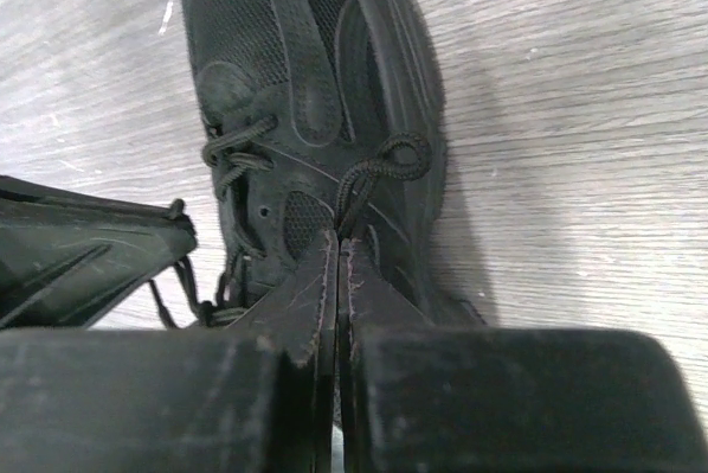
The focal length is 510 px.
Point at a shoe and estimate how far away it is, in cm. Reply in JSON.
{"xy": [320, 96], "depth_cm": 17.9}
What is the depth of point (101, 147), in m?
0.390
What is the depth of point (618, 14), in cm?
16.8
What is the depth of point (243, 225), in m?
0.193
